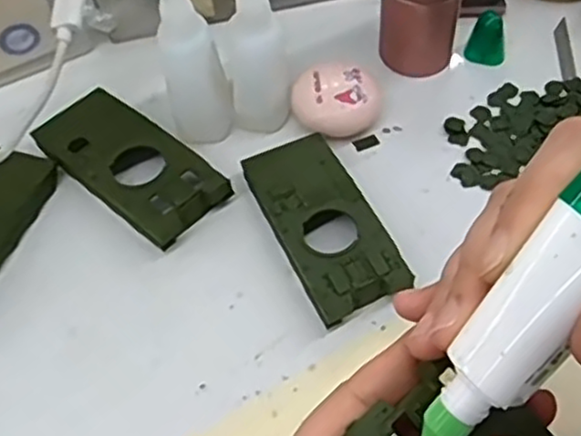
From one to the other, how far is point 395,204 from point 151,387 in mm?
148

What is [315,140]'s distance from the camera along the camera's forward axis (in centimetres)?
38.1

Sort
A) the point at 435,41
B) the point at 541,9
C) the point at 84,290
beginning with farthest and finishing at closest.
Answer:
the point at 541,9 → the point at 435,41 → the point at 84,290

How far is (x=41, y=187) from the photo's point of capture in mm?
384

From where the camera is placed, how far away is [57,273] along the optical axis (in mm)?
363

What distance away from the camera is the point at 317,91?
1.259 ft

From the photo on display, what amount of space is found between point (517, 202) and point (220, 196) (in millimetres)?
212

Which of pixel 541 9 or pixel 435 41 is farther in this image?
pixel 541 9

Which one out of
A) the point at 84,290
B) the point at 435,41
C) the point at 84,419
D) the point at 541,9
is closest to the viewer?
the point at 84,419

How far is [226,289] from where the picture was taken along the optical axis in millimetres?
350

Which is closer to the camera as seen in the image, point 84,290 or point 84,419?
point 84,419

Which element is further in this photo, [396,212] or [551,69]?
[551,69]

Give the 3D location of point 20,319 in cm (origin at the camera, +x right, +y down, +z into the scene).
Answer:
(-12.1, 4.7, 35.1)

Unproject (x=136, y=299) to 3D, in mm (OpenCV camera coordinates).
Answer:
(-70, 39, 350)

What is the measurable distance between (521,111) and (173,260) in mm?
207

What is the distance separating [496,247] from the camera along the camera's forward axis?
0.169 m

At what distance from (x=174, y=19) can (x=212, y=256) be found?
0.113 m

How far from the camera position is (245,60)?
368 mm

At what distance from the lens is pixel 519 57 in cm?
42.2

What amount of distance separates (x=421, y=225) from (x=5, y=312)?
0.661 ft

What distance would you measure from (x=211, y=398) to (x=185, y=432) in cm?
1.8

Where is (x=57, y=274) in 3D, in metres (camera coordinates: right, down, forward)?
(-0.109, 0.027, 0.363)

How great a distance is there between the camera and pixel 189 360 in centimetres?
33.1
